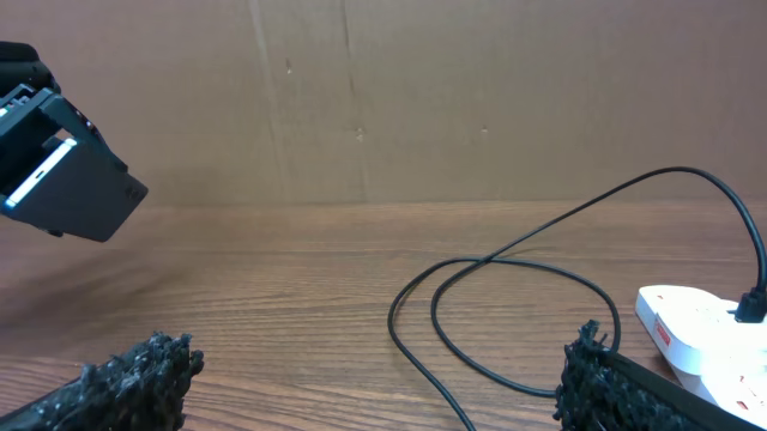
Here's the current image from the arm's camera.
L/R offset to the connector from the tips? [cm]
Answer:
Right: 24.6 centimetres
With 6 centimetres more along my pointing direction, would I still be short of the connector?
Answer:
Yes
